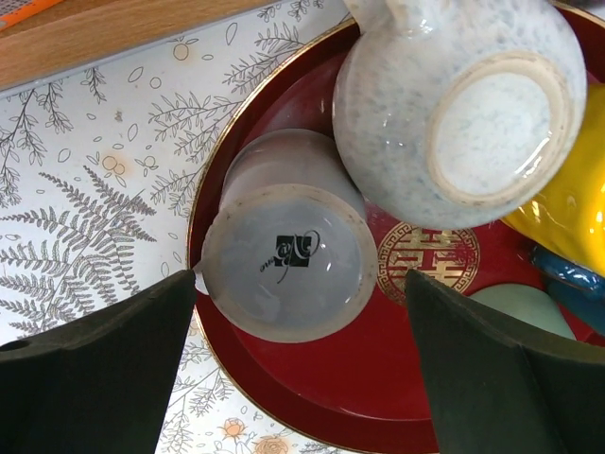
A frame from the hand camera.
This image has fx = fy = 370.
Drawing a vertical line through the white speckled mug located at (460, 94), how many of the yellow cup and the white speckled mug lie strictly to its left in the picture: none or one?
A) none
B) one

A) none

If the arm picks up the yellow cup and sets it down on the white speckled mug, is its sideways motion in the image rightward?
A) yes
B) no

B) no

